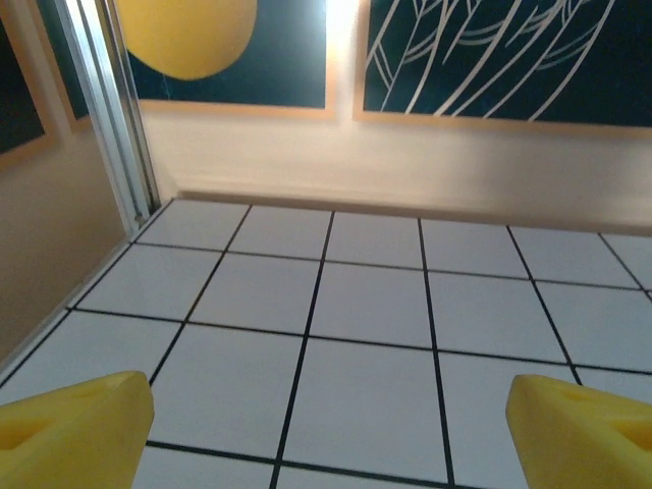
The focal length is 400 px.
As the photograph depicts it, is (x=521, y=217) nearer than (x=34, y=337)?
No

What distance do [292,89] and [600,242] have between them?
0.37 m

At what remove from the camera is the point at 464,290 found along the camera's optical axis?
365 millimetres

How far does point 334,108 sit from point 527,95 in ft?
0.65

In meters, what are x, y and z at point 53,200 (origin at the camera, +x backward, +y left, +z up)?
(-0.387, 0.262, 0.045)

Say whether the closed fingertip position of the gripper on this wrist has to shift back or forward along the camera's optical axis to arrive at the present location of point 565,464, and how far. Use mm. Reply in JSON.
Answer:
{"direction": "back", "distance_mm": 20}

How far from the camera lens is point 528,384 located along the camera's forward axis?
8.6cm

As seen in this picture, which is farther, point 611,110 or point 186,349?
point 611,110

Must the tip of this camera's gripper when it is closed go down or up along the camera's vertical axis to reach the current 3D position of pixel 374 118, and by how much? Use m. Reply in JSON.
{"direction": "up", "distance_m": 0.174}

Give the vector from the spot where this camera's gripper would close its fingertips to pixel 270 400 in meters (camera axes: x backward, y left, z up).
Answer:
(-0.175, 0.037, -0.069)

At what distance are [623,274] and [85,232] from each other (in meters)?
0.55

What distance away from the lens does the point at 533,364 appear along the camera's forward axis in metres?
0.30

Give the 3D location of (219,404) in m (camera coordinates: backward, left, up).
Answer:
(-0.265, 0.069, -0.105)

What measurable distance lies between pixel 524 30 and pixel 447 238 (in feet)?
0.70

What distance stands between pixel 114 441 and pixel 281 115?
415 millimetres

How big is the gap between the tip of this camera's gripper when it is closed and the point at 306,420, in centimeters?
18.2

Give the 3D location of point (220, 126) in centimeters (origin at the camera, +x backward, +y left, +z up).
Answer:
(-46.8, 12.0, 14.0)

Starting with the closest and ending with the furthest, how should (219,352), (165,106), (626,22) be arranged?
1. (219,352)
2. (626,22)
3. (165,106)

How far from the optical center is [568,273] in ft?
1.28

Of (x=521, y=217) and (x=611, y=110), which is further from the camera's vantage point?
(x=521, y=217)

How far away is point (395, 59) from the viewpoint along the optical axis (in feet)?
1.33

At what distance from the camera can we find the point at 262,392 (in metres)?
0.27

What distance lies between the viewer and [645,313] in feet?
1.13

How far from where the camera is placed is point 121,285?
1.190ft

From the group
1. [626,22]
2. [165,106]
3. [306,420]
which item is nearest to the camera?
[306,420]

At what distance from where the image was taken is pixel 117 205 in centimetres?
48.4

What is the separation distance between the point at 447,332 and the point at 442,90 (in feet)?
0.82
